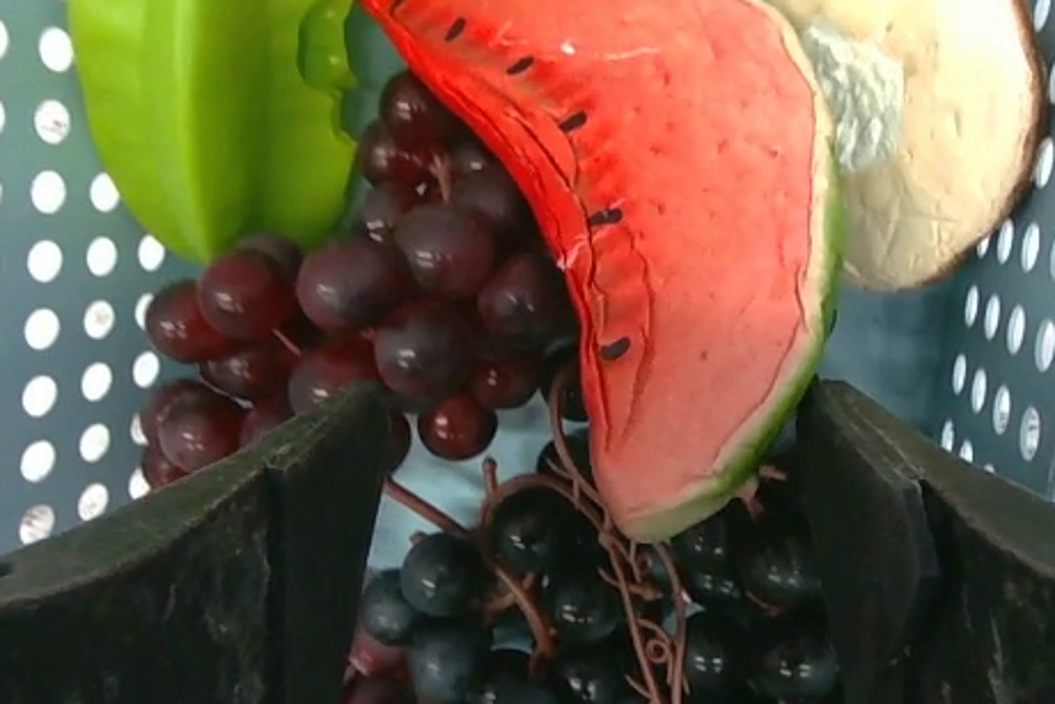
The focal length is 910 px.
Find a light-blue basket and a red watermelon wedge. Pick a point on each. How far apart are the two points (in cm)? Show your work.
Light-blue basket: at (24, 269), depth ≈ 18.6 cm
Red watermelon wedge: at (652, 108), depth ≈ 16.2 cm
Gap in the image plane ≈ 13.3 cm
Depth gap = 18.6 - 16.2 = 2.4 cm
Distance = √(gap in the image plane² + depth gap²) = √(13.3² + 2.4²) = 13.5 cm
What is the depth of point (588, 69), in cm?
16.9
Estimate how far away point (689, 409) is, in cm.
14.1
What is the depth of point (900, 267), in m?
0.17
